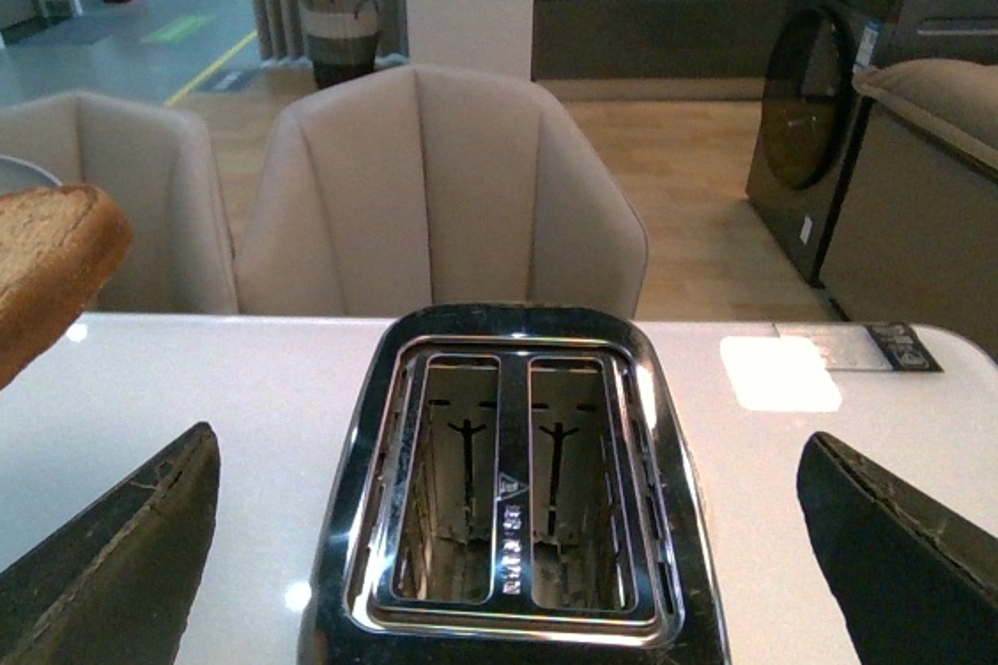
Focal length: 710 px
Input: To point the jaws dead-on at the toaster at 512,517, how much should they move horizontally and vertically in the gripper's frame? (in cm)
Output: right: 1.7 cm, then down: 15.1 cm
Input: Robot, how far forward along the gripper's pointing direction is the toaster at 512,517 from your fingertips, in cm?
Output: 12.6 cm
